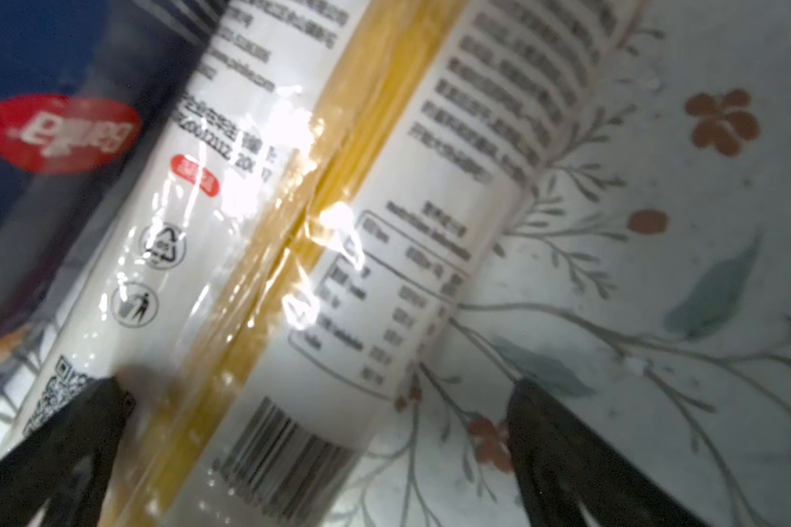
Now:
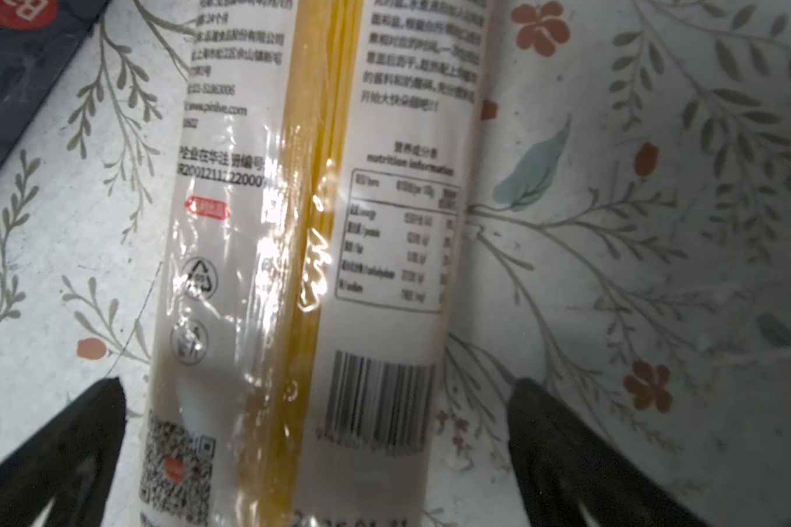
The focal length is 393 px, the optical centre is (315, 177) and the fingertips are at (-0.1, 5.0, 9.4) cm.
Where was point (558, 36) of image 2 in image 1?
[745, 132]
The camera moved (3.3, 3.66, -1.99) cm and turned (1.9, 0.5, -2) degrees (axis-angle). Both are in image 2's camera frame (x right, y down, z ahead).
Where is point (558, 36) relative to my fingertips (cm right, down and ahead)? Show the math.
Match in image 1: (745, 132)
Lens distortion: small
With the camera's turn undone = (745, 132) rotated by (-1.9, -0.5, 2) degrees = (738, 160)
Parallax in x = 738 - 558 = 180 px
Pixels from centre = 738 - 315 = 423 px
Depth = (focal length * move right - pixels from centre * move ahead) / parallax = (393 * 3.3 - 423 * (-1.99)) / 180 = (1296.9 - (-841.77)) / 180 = 2138.67 / 180 = 11.9 cm
Right of the camera ~ 7.4 cm
Down from the camera ~ -4.0 cm
Offset = (right, down, depth) - fingertips = (7.4, -4.0, 11.9) - (-0.1, 5.0, 9.4) = (7.5, -9.0, 2.5) cm
Between the fingers? no
